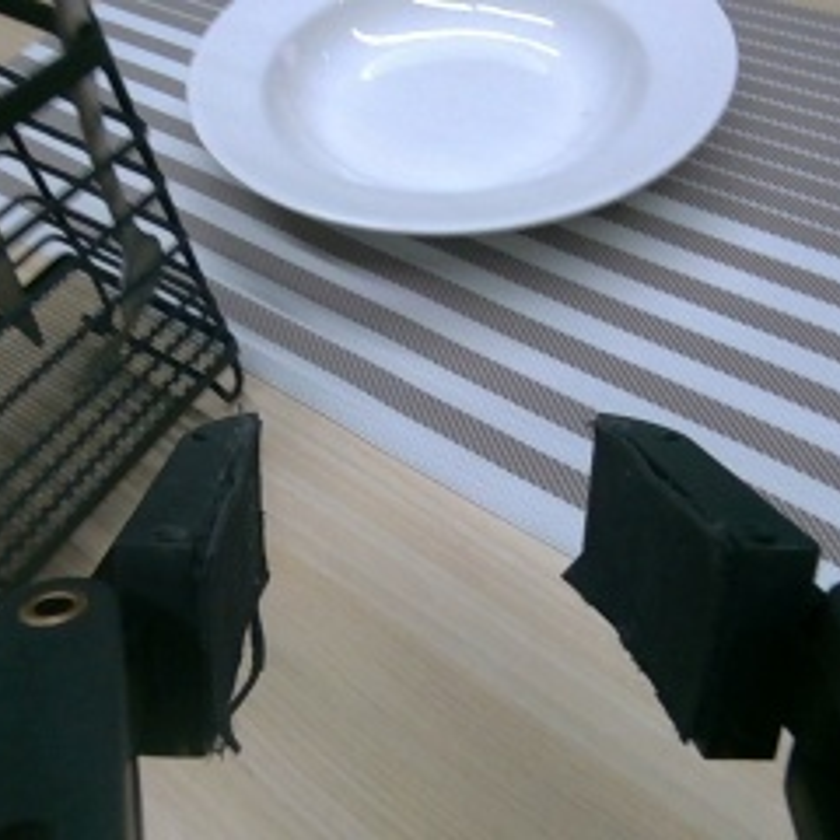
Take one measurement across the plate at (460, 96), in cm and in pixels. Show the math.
Physical size ≈ 18.9 cm
Edge pixels: (190, 117), (719, 117)
Size in the image = 719 − 190 = 529 px
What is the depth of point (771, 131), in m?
0.303
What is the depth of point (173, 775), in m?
0.193
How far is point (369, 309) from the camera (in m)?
0.273
